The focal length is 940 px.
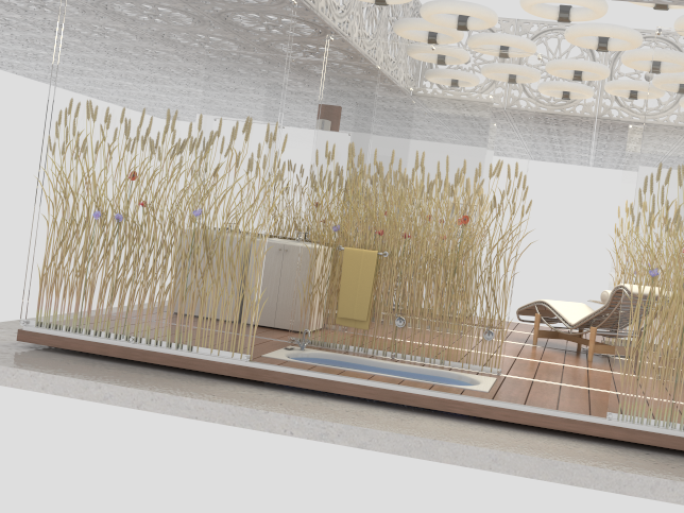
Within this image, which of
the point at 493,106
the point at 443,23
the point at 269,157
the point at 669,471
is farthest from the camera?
the point at 443,23

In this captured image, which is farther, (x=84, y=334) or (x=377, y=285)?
(x=377, y=285)

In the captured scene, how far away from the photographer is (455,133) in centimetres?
761

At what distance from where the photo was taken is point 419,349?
771 cm

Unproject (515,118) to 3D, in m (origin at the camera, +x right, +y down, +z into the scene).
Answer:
(1.40, -1.11, 7.49)

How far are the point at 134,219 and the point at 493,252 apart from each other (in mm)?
2801

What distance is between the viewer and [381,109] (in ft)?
25.5

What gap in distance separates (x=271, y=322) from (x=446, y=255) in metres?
1.96

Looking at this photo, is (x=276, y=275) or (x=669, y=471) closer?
(x=669, y=471)

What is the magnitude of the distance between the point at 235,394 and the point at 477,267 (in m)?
2.31

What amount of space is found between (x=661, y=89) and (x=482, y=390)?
2.41 meters

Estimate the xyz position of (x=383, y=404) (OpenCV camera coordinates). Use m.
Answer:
(0.30, 1.04, 6.67)

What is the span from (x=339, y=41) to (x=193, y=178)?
190cm

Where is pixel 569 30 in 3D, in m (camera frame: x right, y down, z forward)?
(2.07, -2.06, 8.40)

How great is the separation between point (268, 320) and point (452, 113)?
2620 mm

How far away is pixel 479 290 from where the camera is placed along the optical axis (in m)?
7.58

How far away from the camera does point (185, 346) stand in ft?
22.5

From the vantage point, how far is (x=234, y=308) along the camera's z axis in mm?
6771

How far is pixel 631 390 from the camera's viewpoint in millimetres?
6090

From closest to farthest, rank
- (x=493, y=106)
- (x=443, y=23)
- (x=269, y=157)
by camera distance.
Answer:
(x=269, y=157) < (x=493, y=106) < (x=443, y=23)

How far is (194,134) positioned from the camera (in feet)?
22.4

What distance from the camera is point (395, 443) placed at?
5.80 m

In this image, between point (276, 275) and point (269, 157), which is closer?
point (269, 157)
